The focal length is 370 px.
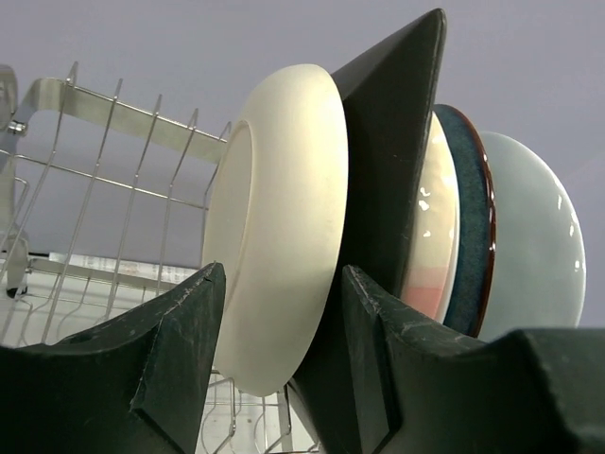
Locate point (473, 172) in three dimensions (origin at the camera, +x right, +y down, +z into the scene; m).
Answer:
(0.088, -0.029, 0.182)

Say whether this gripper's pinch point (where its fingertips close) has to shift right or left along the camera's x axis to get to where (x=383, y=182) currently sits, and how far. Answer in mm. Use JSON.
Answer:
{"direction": "right", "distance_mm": 42}

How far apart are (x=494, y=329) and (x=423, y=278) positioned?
11.1 centimetres

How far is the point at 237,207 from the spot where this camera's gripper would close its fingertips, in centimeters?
5.9

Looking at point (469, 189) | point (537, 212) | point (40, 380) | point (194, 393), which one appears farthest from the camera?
point (537, 212)

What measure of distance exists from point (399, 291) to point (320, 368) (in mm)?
49

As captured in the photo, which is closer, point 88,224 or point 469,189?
point 469,189

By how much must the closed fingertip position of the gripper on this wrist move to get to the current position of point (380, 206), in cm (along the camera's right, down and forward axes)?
(4.1, -2.7, 0.6)

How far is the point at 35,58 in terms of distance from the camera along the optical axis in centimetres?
33.9

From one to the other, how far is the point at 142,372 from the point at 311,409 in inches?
4.64

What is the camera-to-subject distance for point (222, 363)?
182 millimetres

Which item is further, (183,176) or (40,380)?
(183,176)

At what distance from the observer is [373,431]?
0.283 ft

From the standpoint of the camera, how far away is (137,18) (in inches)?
12.99

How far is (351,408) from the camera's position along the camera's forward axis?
0.151m

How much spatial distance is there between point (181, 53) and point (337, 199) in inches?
11.87

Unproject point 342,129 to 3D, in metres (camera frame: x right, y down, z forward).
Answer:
(0.019, -0.041, 0.150)

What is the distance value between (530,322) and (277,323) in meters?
0.161

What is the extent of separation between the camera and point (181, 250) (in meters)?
0.614

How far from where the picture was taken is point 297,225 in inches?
5.65

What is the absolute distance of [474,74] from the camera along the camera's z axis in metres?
0.442

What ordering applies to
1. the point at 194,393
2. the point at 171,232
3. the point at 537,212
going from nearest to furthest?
the point at 194,393
the point at 537,212
the point at 171,232

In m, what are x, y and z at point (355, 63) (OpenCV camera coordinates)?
(0.031, -0.084, 0.186)

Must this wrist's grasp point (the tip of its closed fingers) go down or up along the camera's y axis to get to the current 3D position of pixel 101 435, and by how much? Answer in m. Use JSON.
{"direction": "down", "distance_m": 0.018}

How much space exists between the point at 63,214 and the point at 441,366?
556 mm

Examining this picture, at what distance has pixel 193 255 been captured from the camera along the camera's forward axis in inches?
24.83

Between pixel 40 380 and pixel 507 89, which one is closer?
pixel 40 380
